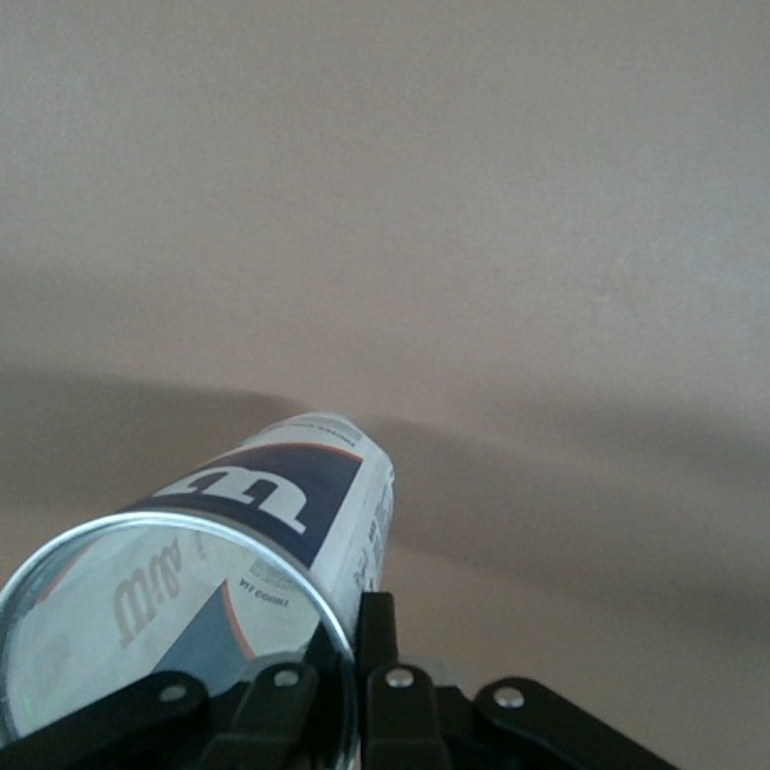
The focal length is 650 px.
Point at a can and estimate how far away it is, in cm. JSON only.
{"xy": [218, 577], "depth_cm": 20.7}
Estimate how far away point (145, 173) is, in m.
0.337
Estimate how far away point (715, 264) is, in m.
0.382
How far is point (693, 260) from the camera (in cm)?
38.0
